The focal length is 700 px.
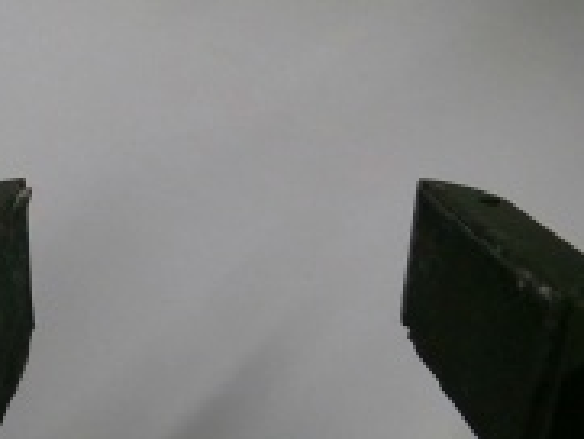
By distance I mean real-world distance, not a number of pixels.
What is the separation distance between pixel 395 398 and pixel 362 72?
0.104 m

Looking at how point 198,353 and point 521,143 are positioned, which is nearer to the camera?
point 198,353

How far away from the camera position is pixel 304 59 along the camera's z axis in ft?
0.727

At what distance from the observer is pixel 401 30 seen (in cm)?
23.9

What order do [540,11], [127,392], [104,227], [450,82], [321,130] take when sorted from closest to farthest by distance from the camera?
[127,392], [104,227], [321,130], [450,82], [540,11]

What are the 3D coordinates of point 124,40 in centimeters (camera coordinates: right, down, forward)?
(-5.1, -5.5, 20.8)

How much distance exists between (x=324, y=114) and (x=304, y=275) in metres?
0.056

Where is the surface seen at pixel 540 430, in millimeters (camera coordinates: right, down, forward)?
(28, 24, 85)

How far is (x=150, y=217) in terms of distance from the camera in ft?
0.582

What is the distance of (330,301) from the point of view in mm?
178

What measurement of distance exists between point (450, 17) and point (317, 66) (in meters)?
0.056

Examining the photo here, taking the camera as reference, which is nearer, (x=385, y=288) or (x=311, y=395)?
(x=311, y=395)

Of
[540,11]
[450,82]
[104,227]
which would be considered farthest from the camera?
[540,11]

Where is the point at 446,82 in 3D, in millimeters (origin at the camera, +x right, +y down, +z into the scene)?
(47, -43, 231)

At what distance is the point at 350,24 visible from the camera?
0.236 metres

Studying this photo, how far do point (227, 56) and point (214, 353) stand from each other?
9.7 centimetres

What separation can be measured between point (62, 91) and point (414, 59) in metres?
0.112

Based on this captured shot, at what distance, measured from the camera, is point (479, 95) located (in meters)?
0.231

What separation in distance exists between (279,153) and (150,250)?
0.161 feet

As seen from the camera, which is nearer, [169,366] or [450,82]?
[169,366]

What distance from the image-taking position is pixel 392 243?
192 mm

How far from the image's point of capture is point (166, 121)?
0.641ft

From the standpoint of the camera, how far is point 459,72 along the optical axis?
0.770 ft
